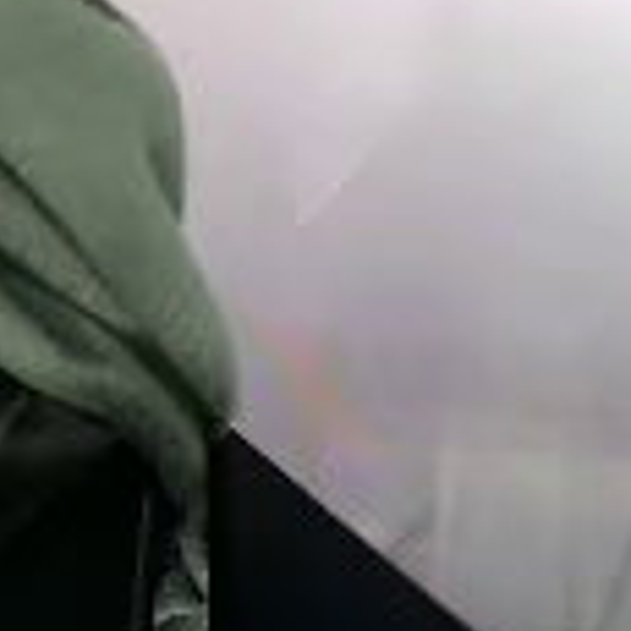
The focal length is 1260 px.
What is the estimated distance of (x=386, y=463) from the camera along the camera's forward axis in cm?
16.4

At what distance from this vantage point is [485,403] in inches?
5.96

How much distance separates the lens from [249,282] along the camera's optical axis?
0.516ft

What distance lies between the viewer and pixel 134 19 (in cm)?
13.9

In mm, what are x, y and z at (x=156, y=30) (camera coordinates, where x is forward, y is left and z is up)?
(140, 18, 32)

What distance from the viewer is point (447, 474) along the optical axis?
0.527 ft

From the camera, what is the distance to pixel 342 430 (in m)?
0.164

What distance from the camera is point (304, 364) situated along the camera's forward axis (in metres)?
0.160

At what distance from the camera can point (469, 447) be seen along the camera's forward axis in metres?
0.156

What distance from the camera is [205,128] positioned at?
5.74 inches

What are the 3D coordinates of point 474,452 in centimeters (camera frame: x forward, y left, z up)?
(15.6, -1.9, -1.7)

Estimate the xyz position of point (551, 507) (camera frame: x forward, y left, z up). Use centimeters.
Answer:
(15.6, -2.8, -2.3)

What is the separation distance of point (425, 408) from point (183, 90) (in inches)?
1.90
